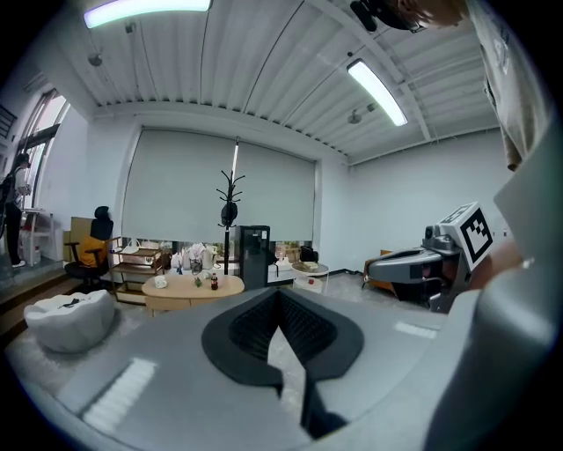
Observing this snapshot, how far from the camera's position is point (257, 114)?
190.6 cm

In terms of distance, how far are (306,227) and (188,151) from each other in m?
2.61

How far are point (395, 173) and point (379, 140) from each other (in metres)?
0.76

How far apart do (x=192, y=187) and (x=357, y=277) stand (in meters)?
3.70

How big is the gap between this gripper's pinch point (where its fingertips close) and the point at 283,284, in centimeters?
245.8

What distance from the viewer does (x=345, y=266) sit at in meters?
3.11

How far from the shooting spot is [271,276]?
220.8cm

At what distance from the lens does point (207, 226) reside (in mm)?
1931

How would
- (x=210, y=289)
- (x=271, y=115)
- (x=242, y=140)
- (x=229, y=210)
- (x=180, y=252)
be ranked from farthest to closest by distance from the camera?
(x=242, y=140), (x=271, y=115), (x=180, y=252), (x=229, y=210), (x=210, y=289)

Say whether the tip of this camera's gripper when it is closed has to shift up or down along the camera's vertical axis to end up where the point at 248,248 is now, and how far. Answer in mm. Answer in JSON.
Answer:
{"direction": "down", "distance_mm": 255}

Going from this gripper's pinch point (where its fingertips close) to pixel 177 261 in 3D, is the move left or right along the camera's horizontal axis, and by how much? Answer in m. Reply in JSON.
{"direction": "left", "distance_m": 1.466}

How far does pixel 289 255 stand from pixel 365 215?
201.9 cm

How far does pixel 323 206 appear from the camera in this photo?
2.73 m

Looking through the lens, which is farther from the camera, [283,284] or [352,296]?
[283,284]

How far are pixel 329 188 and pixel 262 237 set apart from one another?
1.98 meters

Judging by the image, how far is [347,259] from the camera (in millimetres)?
3123

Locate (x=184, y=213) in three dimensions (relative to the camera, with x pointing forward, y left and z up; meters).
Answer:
(1.769, 1.450, 0.160)

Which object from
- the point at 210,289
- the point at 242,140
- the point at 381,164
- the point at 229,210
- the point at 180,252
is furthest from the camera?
the point at 381,164

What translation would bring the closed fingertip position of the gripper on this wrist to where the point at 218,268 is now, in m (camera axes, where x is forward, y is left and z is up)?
(1.738, 0.928, -0.610)

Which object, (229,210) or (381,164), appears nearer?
(229,210)

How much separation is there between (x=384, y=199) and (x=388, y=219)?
447 millimetres

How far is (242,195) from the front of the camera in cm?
216.9

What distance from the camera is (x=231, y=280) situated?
4.498 feet

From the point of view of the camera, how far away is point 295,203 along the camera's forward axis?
8.677 ft

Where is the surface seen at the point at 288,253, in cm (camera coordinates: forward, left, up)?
(246.2, -15.4, -54.8)

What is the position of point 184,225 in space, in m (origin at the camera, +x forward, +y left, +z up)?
(1.770, 1.448, -0.027)

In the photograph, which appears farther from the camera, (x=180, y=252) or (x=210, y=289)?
(x=180, y=252)
